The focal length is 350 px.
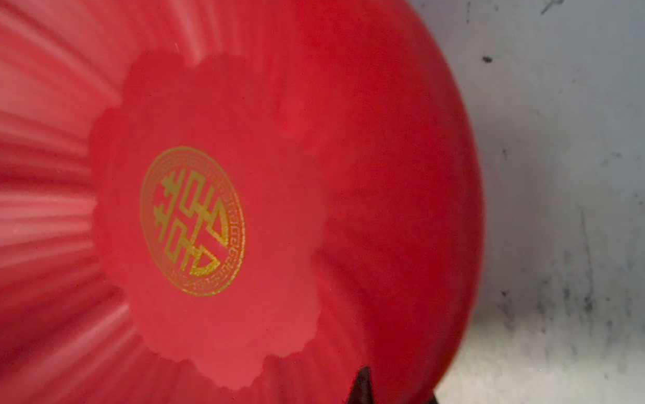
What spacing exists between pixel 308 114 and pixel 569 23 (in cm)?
8.0

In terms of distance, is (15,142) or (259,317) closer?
(259,317)

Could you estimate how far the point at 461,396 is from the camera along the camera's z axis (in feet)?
0.377

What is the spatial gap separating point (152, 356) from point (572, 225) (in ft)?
0.586

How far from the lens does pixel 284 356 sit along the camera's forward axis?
14.4 cm

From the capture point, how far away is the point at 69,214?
18.1 centimetres

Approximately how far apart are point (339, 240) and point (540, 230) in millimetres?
63

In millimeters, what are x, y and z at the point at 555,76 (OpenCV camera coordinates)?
(65, -32, 86)

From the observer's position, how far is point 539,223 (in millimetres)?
94

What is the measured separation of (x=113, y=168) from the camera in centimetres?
17.2

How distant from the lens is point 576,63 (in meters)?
0.083

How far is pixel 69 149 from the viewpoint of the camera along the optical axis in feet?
0.572

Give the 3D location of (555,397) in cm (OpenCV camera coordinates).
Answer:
(7.2, 5.6, 10.0)

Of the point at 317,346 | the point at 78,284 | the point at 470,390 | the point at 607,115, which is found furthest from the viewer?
the point at 78,284

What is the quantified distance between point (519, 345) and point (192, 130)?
137mm

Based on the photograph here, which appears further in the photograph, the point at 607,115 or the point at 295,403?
the point at 295,403

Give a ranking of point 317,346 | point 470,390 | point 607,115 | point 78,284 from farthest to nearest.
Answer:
point 78,284, point 317,346, point 470,390, point 607,115

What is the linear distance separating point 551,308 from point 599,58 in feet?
0.222

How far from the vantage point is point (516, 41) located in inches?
3.51

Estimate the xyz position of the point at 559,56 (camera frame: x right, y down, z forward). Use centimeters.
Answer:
(6.5, -3.7, 8.4)

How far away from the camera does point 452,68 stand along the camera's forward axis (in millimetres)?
99

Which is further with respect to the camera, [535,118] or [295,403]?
[295,403]

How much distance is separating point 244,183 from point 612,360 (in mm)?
130
